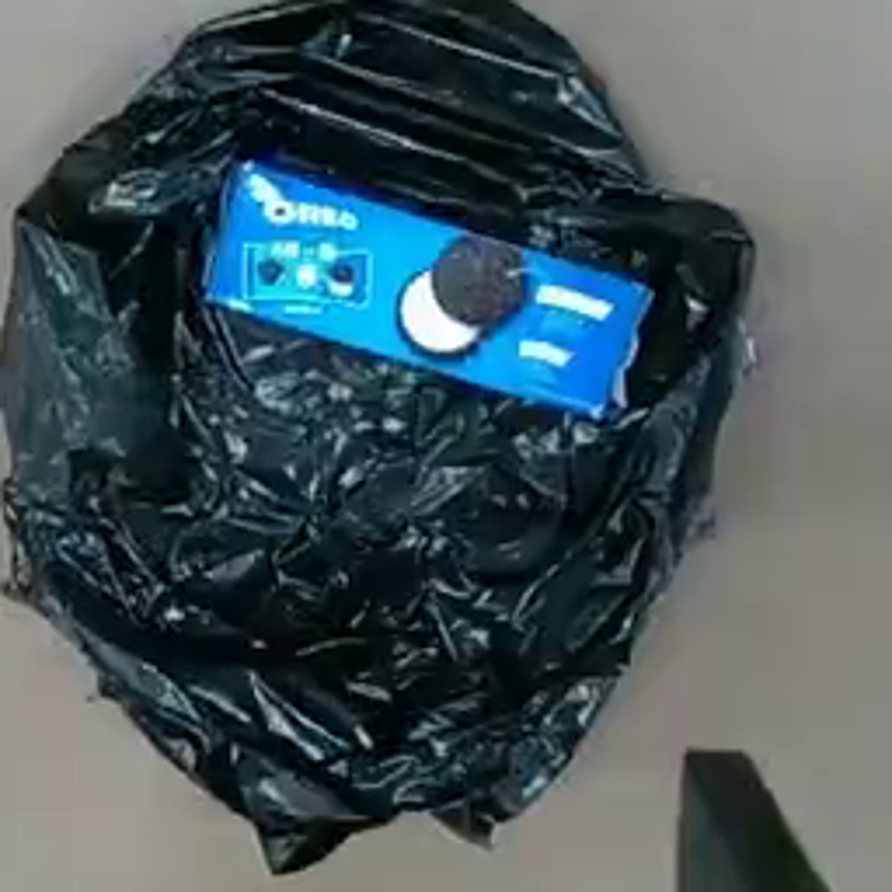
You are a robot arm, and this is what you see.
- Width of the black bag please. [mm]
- 331 millimetres or so.
